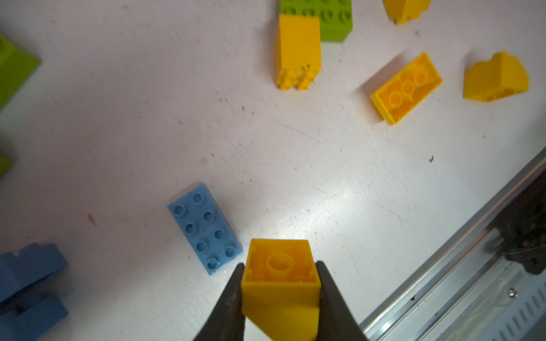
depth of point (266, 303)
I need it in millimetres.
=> The depth is 78mm.
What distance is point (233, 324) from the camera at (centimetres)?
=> 6.5cm or so.
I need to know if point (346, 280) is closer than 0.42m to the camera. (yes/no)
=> Yes.
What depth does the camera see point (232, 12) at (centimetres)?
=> The depth is 16.9cm.
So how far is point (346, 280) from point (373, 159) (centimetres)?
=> Straight line: 11.2cm.
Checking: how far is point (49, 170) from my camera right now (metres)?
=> It's roughly 0.147m from the lens.
